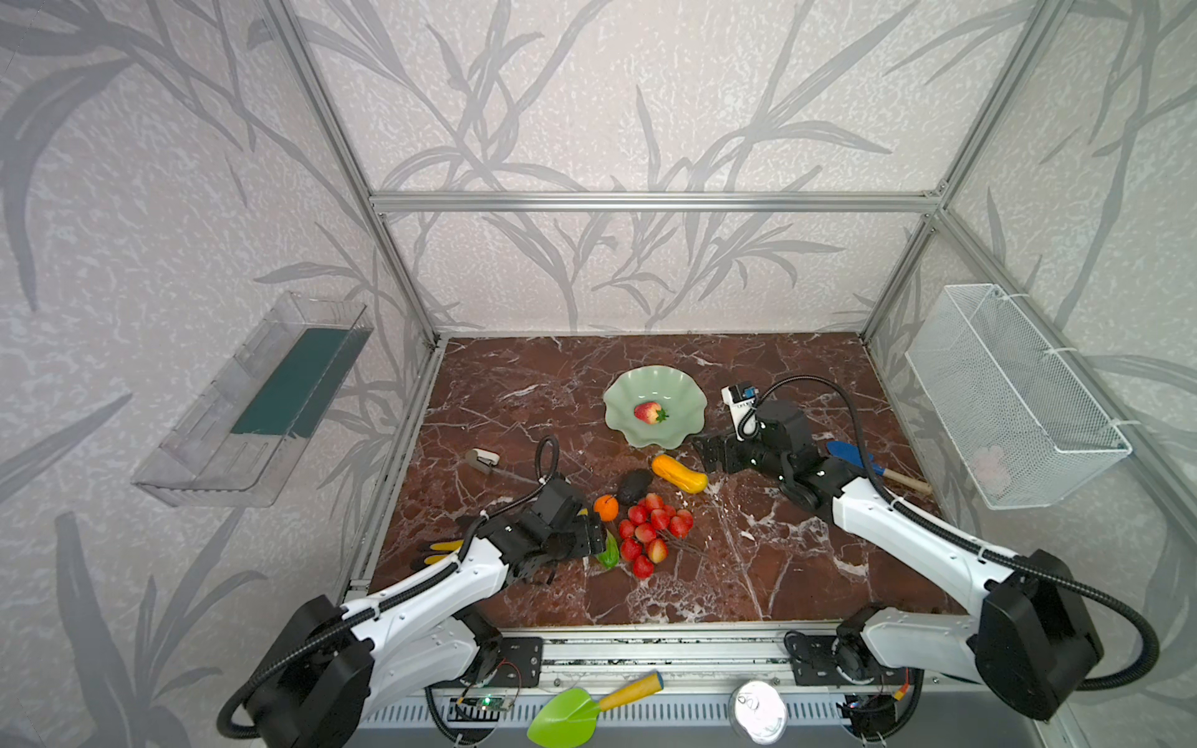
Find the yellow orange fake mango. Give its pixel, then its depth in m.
(693, 482), 0.924 m
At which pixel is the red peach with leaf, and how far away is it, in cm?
(651, 413), 102.9 cm
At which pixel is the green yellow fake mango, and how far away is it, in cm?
(608, 558), 82.9 cm
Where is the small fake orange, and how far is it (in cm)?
(606, 505), 90.0 cm
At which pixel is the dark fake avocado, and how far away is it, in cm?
(633, 485), 91.5 cm
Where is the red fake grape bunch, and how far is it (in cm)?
(648, 526), 83.9 cm
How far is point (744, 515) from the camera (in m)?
0.921
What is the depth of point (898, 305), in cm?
116.3
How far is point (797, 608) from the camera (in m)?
0.813
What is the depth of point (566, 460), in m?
0.999
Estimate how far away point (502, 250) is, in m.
1.076
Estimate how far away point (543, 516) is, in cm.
65.6
